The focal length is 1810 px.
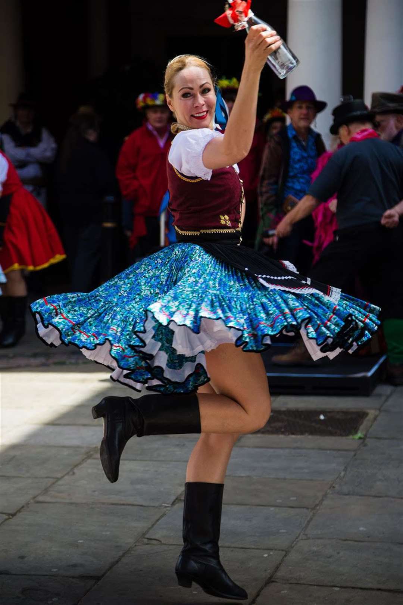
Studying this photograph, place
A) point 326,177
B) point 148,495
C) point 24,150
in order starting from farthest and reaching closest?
1. point 24,150
2. point 326,177
3. point 148,495

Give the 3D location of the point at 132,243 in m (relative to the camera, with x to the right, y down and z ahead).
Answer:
(-0.62, -0.53, 16.25)

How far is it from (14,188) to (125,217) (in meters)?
2.29

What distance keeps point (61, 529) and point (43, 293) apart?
12241mm

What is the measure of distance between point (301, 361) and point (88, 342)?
22.0ft

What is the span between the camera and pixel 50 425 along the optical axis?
1039cm

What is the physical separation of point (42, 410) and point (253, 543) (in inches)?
173

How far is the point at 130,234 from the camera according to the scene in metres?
16.3

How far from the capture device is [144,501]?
784 cm

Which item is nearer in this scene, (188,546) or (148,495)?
(188,546)

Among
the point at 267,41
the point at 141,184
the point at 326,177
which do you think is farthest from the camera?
the point at 141,184

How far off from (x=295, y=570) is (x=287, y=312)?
1309 mm

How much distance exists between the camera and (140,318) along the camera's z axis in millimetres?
5504

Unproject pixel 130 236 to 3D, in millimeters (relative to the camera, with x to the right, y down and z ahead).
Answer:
(-643, -594, 16322)

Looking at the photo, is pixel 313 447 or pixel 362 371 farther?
pixel 362 371

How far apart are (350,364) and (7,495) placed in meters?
4.62

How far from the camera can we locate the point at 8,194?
1416cm

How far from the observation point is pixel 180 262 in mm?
5860

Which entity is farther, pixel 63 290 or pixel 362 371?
pixel 63 290

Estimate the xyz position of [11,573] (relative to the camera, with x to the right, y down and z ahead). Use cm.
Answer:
(-67, 95, 634)

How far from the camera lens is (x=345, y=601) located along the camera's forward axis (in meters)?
5.82

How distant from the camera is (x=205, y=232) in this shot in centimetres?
596

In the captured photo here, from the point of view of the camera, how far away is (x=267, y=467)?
28.8 feet
